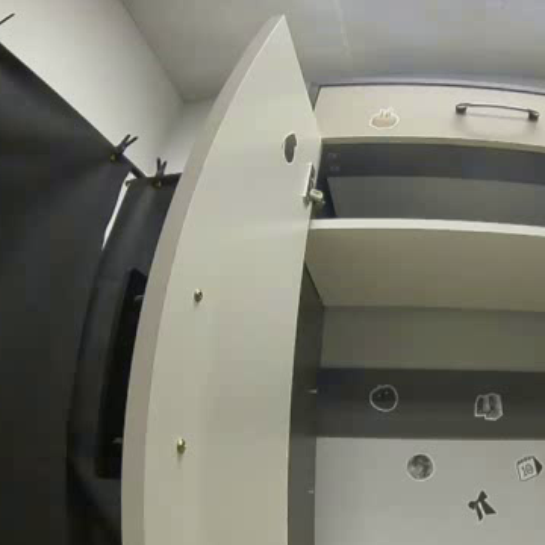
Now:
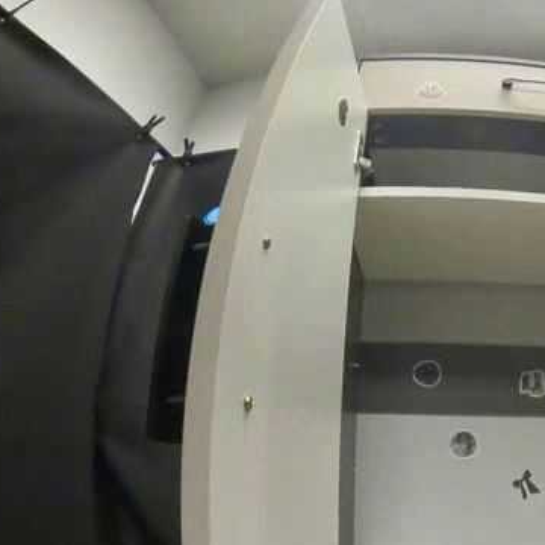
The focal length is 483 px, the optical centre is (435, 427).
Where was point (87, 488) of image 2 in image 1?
[61, 506]
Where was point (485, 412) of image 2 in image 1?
[441, 435]
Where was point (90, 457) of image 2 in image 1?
[64, 476]
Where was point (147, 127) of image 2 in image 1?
[121, 147]
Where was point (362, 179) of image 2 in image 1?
[314, 211]
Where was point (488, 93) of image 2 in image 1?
[441, 119]
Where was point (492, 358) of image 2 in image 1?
[446, 382]
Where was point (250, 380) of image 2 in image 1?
[184, 423]
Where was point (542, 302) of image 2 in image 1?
[496, 326]
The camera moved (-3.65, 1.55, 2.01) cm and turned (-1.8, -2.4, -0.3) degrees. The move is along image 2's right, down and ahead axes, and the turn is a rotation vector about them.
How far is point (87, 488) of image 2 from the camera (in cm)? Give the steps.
In image 1: (61, 506)
Lens distortion: too large to triangulate
Depth by eye ≈ 72.6 cm
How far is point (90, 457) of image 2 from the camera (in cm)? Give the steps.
In image 1: (64, 476)
Lens distortion: too large to triangulate
Depth by eye ≈ 74.2 cm
